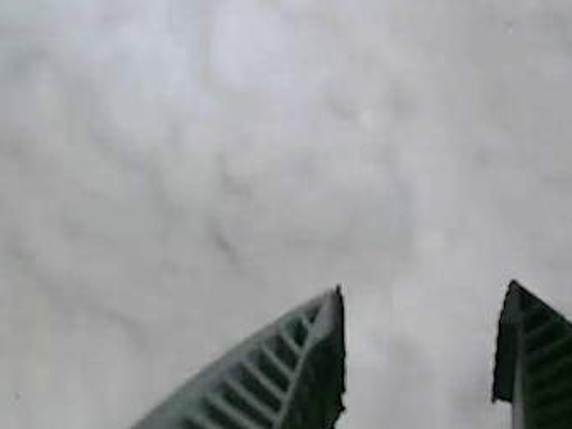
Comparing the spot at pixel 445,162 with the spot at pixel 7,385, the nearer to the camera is the spot at pixel 445,162.
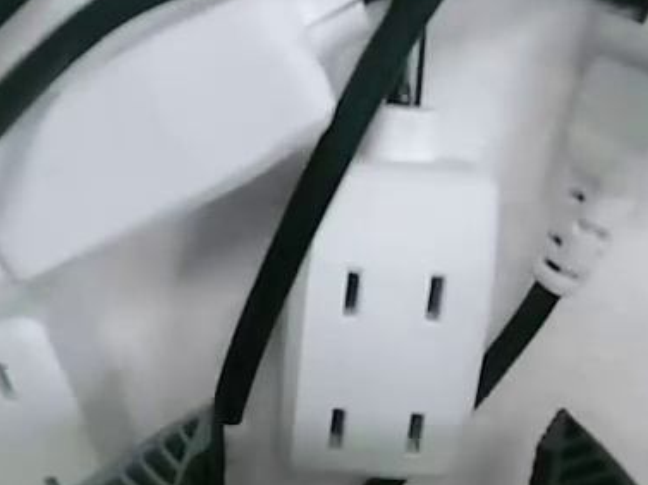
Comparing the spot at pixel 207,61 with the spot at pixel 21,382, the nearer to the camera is the spot at pixel 207,61.
